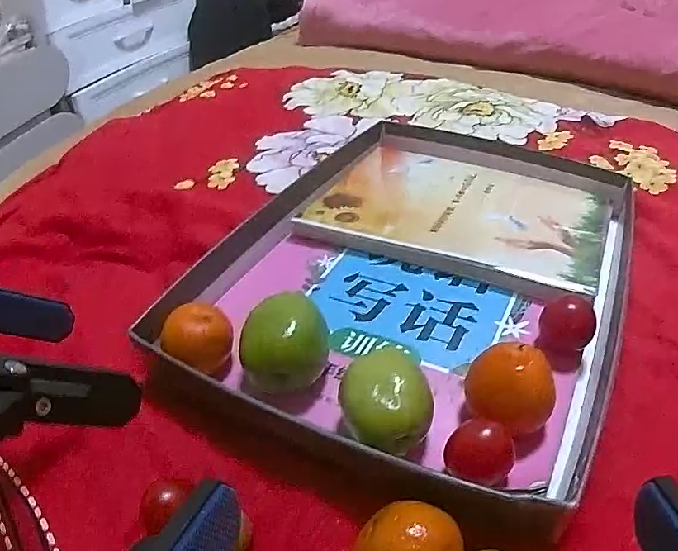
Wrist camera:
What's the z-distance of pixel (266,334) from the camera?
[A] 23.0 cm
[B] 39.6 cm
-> [A] 23.0 cm
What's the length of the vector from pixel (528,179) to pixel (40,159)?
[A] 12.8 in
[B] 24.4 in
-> [B] 24.4 in
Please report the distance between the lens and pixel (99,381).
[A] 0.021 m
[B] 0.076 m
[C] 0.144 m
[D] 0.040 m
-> [C] 0.144 m
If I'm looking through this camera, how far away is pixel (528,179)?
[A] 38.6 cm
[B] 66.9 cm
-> [A] 38.6 cm
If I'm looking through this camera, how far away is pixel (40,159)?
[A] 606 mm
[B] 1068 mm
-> [A] 606 mm
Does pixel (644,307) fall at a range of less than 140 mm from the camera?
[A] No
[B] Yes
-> [A] No
